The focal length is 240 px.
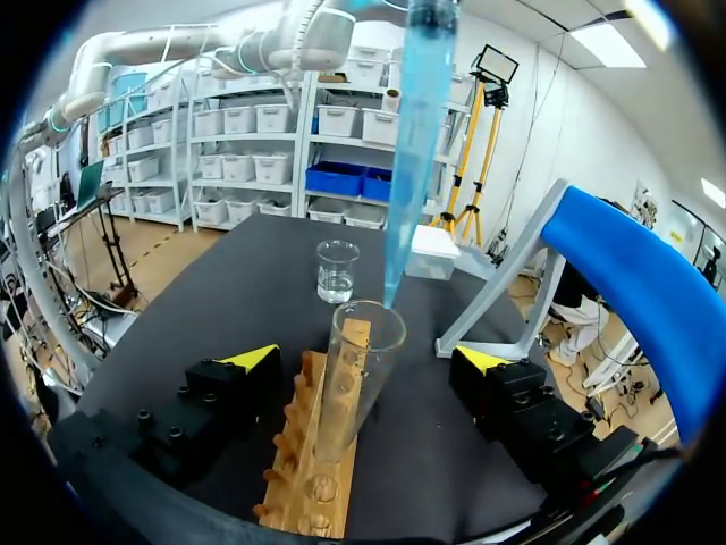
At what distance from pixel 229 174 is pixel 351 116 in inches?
44.40

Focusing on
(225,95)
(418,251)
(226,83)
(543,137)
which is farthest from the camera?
(543,137)

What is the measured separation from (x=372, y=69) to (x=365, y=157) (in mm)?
881

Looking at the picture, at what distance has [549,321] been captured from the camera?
1594 mm

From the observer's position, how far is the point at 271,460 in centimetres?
16.0

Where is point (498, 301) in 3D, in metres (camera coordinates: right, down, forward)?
(0.272, 0.075, 0.442)

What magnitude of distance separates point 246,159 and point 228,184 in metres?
0.291

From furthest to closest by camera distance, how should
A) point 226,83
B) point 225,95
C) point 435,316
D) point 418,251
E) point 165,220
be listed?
point 165,220 → point 225,95 → point 226,83 → point 418,251 → point 435,316

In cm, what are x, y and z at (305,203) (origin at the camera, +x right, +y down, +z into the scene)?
(-50.6, -50.1, 186.8)

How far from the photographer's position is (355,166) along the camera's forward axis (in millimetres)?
2084

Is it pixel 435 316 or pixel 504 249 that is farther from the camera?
pixel 504 249

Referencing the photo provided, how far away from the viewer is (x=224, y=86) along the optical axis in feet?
4.310

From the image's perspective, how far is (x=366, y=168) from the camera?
2.067 m

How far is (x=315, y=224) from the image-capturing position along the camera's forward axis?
639 millimetres

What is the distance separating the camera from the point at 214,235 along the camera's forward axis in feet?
6.520

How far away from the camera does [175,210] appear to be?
2.103 meters

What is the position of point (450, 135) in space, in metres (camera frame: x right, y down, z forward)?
(0.732, -1.140, 1.801)

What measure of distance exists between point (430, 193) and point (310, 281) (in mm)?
1998

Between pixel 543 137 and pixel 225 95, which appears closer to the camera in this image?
pixel 225 95

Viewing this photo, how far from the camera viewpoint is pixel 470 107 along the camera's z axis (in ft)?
4.319

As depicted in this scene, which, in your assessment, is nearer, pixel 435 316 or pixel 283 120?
pixel 435 316

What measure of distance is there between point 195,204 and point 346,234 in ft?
6.732

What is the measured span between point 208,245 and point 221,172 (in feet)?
2.227
